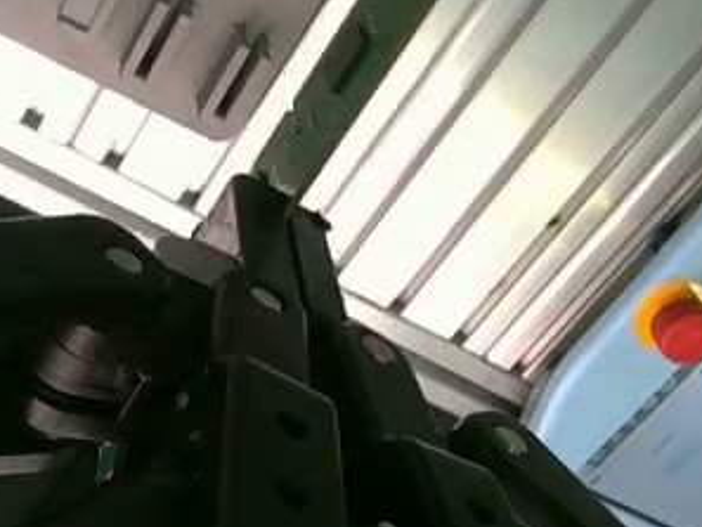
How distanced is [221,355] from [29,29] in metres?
0.308

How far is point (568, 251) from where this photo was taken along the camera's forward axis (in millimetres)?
478

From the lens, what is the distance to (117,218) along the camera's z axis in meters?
0.431

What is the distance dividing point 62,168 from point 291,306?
0.312 meters

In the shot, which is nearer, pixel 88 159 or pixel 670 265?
pixel 88 159

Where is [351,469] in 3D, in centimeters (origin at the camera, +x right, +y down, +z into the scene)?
(0.0, 2.5, 11.3)

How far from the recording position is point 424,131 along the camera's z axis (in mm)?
433

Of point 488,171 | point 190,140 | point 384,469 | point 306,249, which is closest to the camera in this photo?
point 384,469

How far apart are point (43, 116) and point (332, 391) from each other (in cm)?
31.7

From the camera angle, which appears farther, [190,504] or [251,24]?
[251,24]

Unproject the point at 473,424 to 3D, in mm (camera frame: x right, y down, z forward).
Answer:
(16, 22, 129)

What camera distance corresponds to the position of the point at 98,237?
0.114 meters

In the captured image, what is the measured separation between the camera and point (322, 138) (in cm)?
16.8

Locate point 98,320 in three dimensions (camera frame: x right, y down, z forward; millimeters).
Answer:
(-29, 7, 106)

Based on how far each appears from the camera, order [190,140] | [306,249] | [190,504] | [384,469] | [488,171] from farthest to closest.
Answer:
1. [488,171]
2. [190,140]
3. [306,249]
4. [384,469]
5. [190,504]

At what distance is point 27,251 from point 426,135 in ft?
1.130

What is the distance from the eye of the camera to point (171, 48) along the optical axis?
36.7cm

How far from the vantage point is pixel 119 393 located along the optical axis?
0.111m

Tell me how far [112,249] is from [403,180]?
33.7 centimetres

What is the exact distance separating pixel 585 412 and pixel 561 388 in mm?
19

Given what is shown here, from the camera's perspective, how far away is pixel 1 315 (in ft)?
0.307

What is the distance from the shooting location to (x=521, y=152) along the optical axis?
0.447 metres

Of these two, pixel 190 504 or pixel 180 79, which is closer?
pixel 190 504
